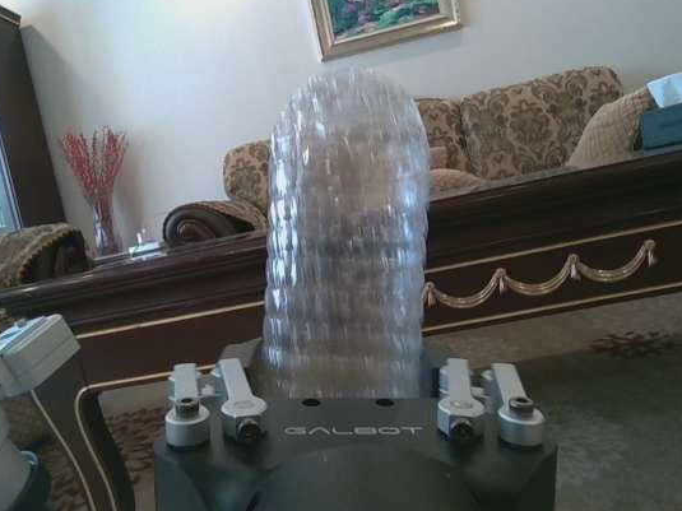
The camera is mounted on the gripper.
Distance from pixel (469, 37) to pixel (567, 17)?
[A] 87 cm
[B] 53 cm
[B] 53 cm

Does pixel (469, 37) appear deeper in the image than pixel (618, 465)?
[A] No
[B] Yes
[B] Yes

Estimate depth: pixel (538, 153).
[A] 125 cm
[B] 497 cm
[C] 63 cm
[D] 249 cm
[D] 249 cm

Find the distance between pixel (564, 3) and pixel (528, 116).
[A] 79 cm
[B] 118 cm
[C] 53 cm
[A] 79 cm

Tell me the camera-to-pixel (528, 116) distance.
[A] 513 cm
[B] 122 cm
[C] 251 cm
[C] 251 cm

